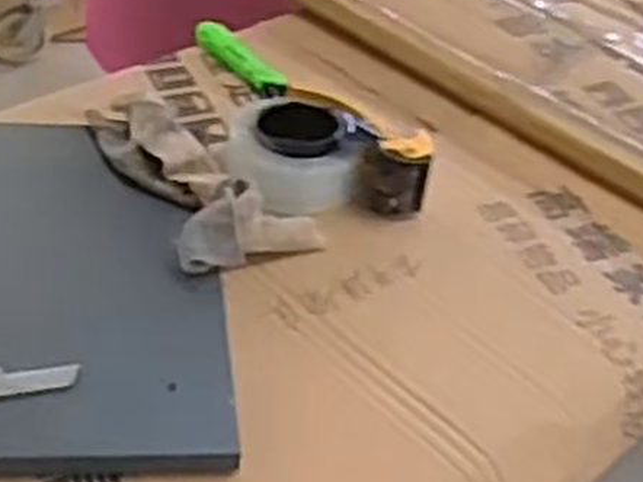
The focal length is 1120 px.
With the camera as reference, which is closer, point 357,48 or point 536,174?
point 536,174

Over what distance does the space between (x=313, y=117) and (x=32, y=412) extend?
0.365 meters

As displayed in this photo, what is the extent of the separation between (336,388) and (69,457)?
0.185 m

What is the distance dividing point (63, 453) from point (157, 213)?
0.225 meters

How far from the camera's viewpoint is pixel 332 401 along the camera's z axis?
77.8 centimetres

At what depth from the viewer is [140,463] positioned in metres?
0.743

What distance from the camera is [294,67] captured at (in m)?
1.142

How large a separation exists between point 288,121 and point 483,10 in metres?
0.340

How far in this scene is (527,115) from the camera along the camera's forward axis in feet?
3.566

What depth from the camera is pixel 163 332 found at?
31.86 inches

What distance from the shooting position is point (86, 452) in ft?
2.433

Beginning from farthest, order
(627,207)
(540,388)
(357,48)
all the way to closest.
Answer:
(357,48), (627,207), (540,388)

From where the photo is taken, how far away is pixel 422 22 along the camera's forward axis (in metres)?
1.179

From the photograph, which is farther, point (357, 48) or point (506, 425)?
point (357, 48)

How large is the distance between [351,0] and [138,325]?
527 millimetres

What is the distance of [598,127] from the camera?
107.3cm

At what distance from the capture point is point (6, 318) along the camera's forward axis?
804 mm

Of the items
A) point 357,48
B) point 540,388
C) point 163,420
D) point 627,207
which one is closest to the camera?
point 163,420

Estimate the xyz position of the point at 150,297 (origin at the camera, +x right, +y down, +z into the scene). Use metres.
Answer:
(-0.127, 0.042, 0.839)

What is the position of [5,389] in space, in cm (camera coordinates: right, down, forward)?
(-21.0, 9.8, 75.0)

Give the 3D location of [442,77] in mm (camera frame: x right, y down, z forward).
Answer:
(122, -164, 1126)

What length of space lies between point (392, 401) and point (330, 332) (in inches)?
3.45
